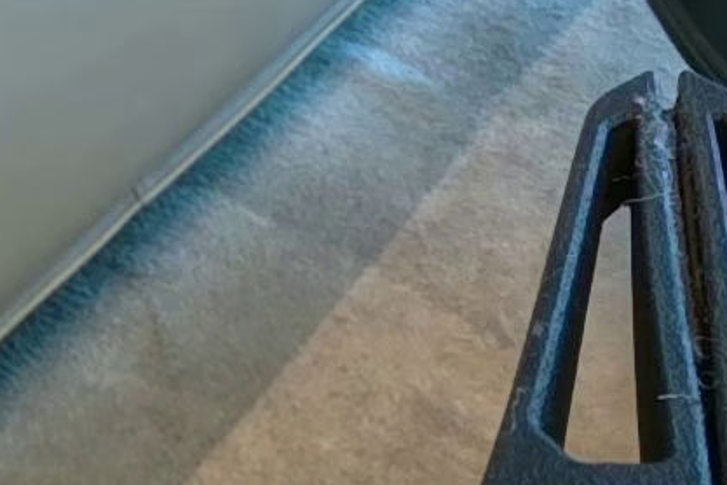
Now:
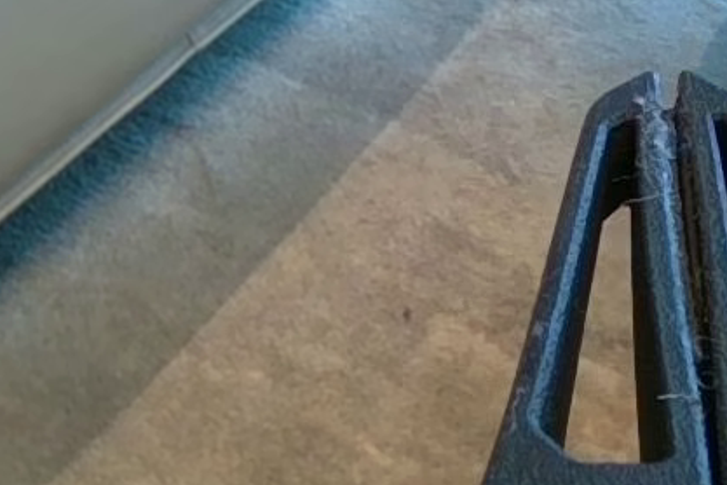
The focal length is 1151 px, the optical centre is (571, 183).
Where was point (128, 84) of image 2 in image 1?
[59, 256]
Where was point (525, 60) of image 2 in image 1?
[521, 190]
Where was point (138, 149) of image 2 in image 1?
[83, 302]
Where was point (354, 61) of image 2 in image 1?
[330, 192]
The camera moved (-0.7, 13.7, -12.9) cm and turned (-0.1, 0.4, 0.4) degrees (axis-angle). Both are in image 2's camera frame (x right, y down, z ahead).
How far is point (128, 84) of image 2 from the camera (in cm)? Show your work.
Match in image 1: (59, 256)
Lens distortion: small
With the camera's turn undone = (59, 256) rotated by (0.1, -0.4, -0.4) degrees = (50, 258)
Parallax in y = 258 − 84 = 174 px
Pixels from centre = 258 − 183 = 75 px
Depth = (focal length × move down − pixels from centre × move ahead) ÷ parallax = (1151 × 13.7 − 75 × (-12.9)) ÷ 174 = (15768.7 − (-967.5)) ÷ 174 = 16736.2 ÷ 174 = 96.2 cm
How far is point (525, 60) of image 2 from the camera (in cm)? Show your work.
Match in image 1: (521, 190)
Lens distortion: small
With the camera's turn undone = (521, 190) rotated by (0.1, -0.4, -0.4) degrees = (513, 188)
Parallax in y = 188 − 60 = 128 px
Pixels from centre = 188 − 183 = 5 px
Depth = (focal length × move down − pixels from centre × move ahead) ÷ parallax = (1151 × 13.7 − 5 × (-12.9)) ÷ 128 = (15768.7 − (-64.5)) ÷ 128 = 15833.2 ÷ 128 = 123.7 cm
